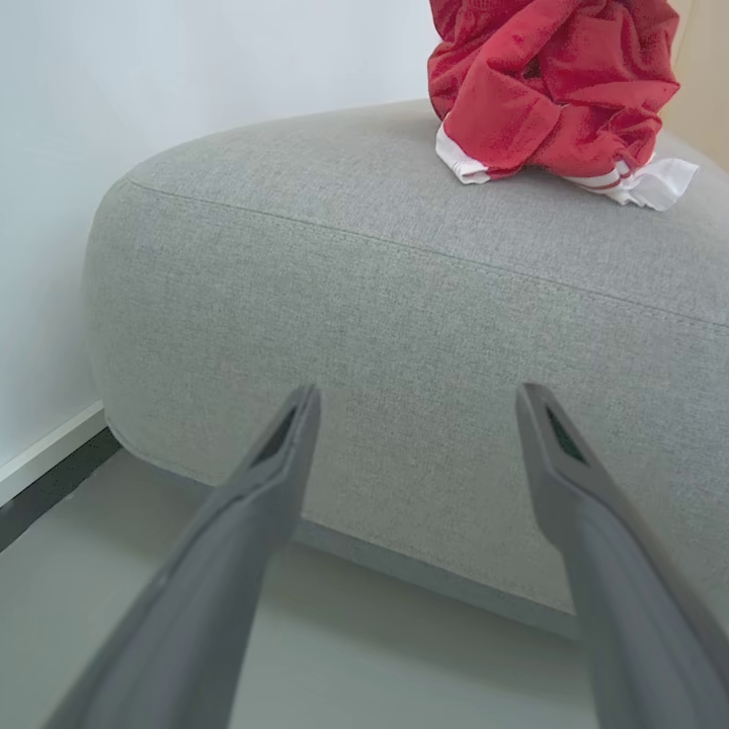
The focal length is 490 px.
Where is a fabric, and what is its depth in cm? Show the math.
Location: (553, 82)
Edges: (433, 104), (663, 104)
Size in pixels = 663 − 433 = 230 px
Actual size ≈ 14.9 cm
Distance from the camera = focal length × actual size / size in pixels = 490 × 14.9 / 230 = 31.7 cm
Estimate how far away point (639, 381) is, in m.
0.248
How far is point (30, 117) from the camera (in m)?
0.352
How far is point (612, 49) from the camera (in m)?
0.297
